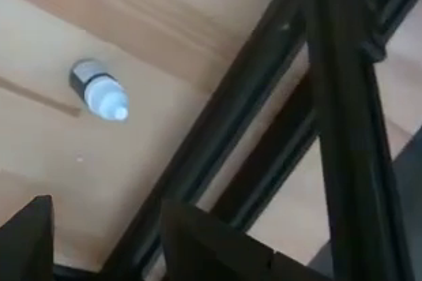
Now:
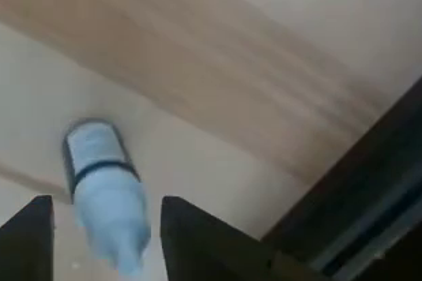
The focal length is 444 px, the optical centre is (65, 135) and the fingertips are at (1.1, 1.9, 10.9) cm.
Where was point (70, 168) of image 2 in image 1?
[80, 83]
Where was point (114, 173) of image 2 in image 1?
[107, 76]
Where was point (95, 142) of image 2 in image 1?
[90, 68]
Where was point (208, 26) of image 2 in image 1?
[142, 2]
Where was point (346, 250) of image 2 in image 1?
[229, 129]
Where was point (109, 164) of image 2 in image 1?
[102, 75]
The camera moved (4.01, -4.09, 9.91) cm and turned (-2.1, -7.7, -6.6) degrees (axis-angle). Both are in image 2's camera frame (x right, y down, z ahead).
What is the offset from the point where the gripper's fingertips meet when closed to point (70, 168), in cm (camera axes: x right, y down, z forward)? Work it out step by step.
In image 1: (80, 83)
Lens distortion: small
Without the rotation = (80, 83) rotated by (2.1, 7.7, 6.6) degrees = (147, 71)
Parallax in y = 71 − 168 = -97 px
Pixels from centre = 71 − 135 = -64 px
Depth = (focal length × move down − pixels from centre × move ahead) / parallax = (444 × (-4.09) − (-64) × 9.91) / (-97) = (-1815.96 − (-634.24)) / (-97) = -1181.72 / (-97) = 12.2 cm
Right of the camera = (x − centre x) × depth / focal length = (70 − 65) × 12.2 / 444 = 0.1 cm
Down from the camera = (y − centre y) × depth / focal length = (168 − 135) × 12.2 / 444 = 0.9 cm
From the fingertips = (right, down, depth) − fingertips = (0.1, 0.9, 12.2) − (1.1, 1.9, 10.9) = (-1.0, -1.0, 1.3) cm
Is that point where the fingertips would close? no
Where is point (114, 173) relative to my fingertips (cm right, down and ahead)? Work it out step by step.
In image 1: (107, 76)
Lens distortion: small
Without the rotation = (107, 76) rotated by (2.1, 7.7, 6.6) degrees = (176, 67)
Parallax in y = 67 − 173 = -106 px
Pixels from centre = 67 − 135 = -68 px
Depth = (focal length × move down − pixels from centre × move ahead) / parallax = (444 × (-4.09) − (-68) × 9.91) / (-106) = (-1815.96 − (-673.88)) / (-106) = -1142.08 / (-106) = 10.8 cm
Right of the camera = (x − centre x) × depth / focal length = (114 − 65) × 10.8 / 444 = 1.2 cm
Down from the camera = (y − centre y) × depth / focal length = (173 − 135) × 10.8 / 444 = 0.9 cm
From the fingertips = (right, down, depth) − fingertips = (1.2, 0.9, 10.8) − (1.1, 1.9, 10.9) = (0.1, -1.0, -0.1) cm
Is that point where the fingertips would close? yes
